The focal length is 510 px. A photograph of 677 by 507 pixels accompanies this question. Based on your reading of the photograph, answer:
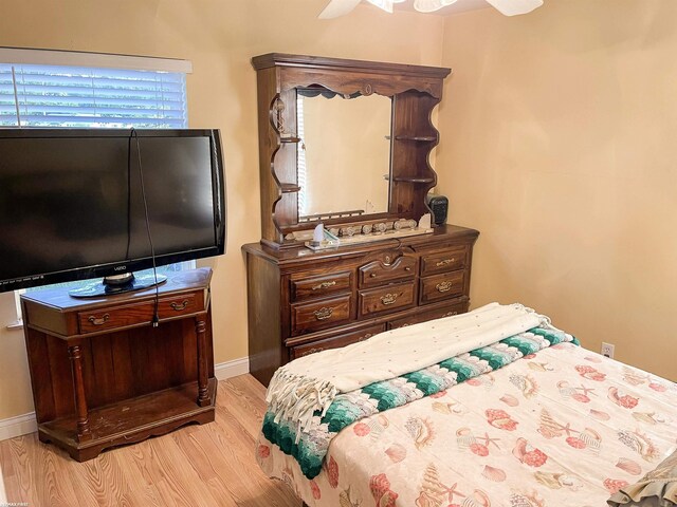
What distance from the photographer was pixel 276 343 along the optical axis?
3.03 m

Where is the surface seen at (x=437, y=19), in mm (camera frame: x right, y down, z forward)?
(723, -1713, 3738)

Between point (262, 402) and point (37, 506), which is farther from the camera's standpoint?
point (262, 402)

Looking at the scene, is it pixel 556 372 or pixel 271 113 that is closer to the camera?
pixel 556 372

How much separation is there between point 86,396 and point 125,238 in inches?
34.1

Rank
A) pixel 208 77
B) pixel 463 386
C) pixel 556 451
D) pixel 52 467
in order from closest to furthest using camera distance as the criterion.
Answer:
pixel 556 451 < pixel 463 386 < pixel 52 467 < pixel 208 77

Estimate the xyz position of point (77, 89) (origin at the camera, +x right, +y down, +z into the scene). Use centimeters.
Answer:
(-132, -83, 259)

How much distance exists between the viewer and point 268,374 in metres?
3.18

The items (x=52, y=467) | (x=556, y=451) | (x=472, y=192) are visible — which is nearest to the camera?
(x=556, y=451)

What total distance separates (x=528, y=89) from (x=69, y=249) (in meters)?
2.83

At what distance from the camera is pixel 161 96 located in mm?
2826

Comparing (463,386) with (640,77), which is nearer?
(463,386)

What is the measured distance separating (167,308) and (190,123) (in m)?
1.07

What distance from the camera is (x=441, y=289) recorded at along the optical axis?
367 cm

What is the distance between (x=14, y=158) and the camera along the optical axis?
2191mm

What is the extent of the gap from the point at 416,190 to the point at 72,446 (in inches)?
108

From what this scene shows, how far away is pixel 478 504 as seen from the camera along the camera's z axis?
1.37 metres

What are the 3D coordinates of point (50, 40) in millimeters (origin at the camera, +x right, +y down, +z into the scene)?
(-1385, -1024, 2457)

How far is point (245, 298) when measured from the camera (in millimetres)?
3309

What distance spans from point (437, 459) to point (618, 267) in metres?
2.00

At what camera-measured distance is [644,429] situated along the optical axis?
5.65ft

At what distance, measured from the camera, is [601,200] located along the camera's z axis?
2.98 meters

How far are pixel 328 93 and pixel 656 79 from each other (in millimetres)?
1834
